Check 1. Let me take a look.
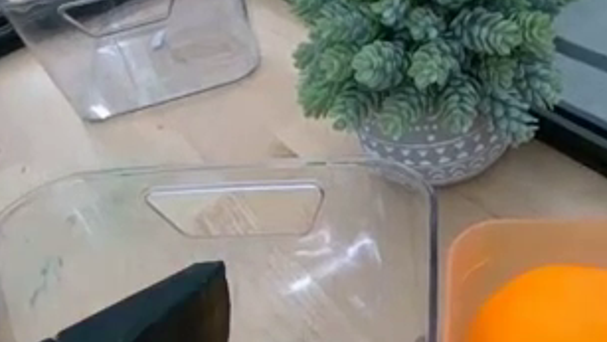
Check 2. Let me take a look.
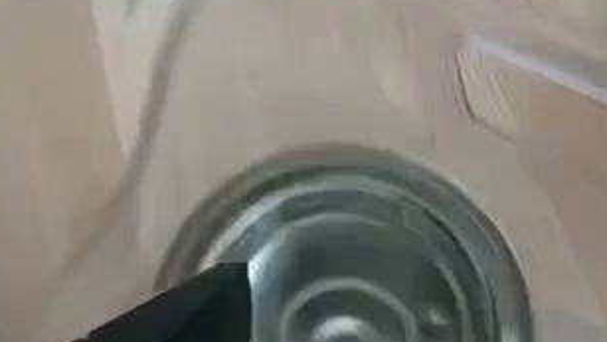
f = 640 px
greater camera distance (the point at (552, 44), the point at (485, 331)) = the point at (552, 44)
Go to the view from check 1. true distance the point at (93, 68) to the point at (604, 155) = 364 millimeters
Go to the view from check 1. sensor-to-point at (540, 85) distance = 302 millimeters
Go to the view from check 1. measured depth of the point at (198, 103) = 508 millimeters
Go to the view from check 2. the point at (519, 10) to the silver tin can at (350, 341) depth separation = 67 millimeters
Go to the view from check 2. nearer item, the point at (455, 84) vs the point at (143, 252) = the point at (143, 252)
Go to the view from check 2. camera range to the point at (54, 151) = 214 millimeters
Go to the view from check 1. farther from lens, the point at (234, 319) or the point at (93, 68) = the point at (93, 68)
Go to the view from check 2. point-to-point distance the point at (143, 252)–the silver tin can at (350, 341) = 68 millimeters
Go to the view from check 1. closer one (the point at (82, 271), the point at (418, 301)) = the point at (418, 301)
